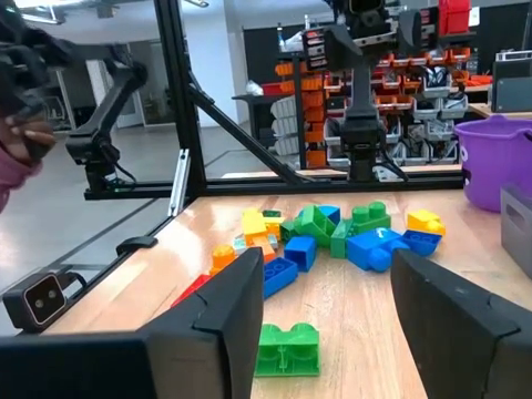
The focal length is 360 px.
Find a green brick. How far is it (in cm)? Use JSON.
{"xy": [288, 348], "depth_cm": 29.5}
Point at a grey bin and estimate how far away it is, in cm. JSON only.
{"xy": [522, 216], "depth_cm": 40.8}
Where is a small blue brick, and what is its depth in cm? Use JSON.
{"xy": [280, 267], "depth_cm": 43.2}
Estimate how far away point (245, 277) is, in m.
0.084
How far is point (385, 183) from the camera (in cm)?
71.7
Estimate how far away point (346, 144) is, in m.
0.715
